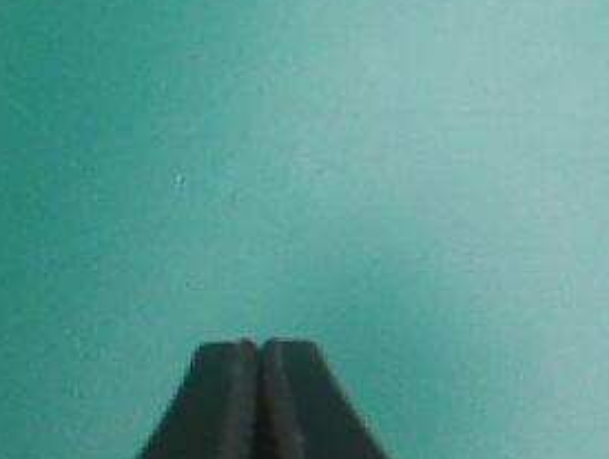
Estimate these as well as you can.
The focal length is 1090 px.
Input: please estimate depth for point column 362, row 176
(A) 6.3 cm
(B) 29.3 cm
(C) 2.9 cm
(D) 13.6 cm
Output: B
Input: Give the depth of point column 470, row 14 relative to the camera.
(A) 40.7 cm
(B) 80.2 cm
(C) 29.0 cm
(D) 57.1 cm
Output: C
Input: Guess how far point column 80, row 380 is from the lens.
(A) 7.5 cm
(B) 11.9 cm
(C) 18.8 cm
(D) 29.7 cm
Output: D
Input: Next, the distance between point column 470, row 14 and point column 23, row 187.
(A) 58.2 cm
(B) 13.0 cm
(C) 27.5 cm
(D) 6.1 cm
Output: B
